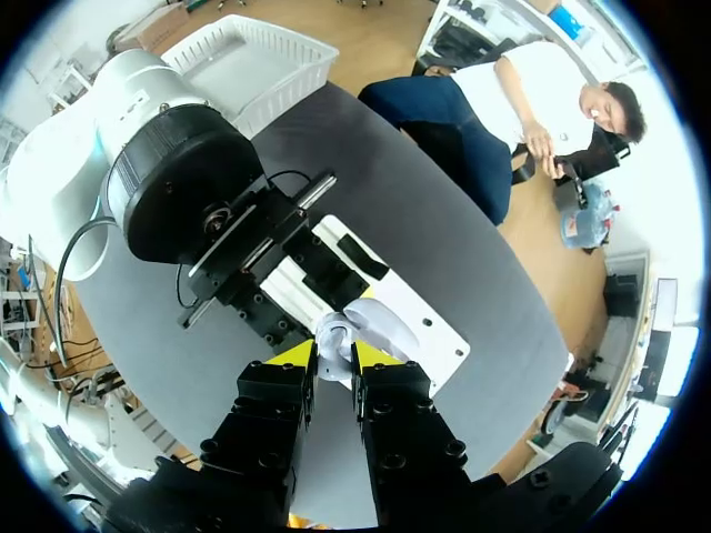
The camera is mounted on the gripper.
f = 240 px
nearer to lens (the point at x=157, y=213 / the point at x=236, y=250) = The point at x=157, y=213.
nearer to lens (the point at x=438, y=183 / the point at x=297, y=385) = The point at x=297, y=385.
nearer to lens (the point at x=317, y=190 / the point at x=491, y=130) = The point at x=317, y=190.
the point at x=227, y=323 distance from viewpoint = 28.6 cm.
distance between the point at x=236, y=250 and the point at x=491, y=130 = 89.6 cm.
